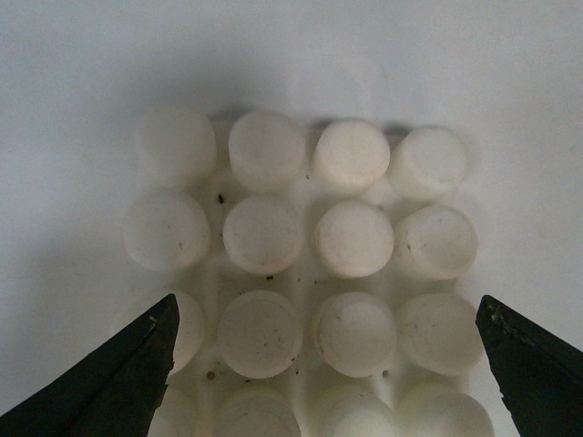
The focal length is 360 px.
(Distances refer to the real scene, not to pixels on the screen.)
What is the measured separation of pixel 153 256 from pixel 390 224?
0.281 feet

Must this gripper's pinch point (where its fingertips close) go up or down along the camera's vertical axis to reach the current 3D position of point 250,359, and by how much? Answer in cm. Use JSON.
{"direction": "down", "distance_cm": 2.0}

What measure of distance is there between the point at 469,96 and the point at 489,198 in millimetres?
54

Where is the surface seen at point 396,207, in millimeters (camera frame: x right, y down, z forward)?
(44, -7, 152)

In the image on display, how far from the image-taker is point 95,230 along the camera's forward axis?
14.0 cm

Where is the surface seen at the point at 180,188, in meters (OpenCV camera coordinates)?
(-0.041, -0.013, 0.134)

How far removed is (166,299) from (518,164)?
170mm

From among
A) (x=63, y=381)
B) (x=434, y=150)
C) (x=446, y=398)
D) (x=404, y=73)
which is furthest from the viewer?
(x=404, y=73)

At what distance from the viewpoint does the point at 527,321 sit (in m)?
0.086

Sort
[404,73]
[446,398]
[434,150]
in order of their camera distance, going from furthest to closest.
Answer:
[404,73], [434,150], [446,398]

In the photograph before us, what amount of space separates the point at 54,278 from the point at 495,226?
0.603ft

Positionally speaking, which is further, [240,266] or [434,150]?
[434,150]

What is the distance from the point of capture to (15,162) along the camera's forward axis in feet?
0.468

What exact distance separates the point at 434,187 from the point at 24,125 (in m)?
0.168

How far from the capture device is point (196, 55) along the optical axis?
165 millimetres

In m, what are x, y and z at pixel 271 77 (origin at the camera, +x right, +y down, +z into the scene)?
(-0.009, -0.067, 0.167)

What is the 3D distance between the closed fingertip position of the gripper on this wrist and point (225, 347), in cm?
3.6

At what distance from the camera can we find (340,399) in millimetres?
120

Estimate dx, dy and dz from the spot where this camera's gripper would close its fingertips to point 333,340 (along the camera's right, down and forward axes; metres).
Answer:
(0.006, 0.017, 0.020)

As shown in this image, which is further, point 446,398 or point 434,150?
point 434,150

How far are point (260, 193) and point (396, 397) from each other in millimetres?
91

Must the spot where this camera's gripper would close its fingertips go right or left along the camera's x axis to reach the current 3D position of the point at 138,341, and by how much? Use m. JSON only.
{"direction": "left", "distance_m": 0.041}

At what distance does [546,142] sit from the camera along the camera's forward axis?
17.9cm

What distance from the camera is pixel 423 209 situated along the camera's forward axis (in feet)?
0.474

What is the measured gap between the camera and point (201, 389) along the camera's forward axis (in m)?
0.123

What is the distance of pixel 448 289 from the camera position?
148mm

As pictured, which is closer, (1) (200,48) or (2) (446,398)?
(2) (446,398)
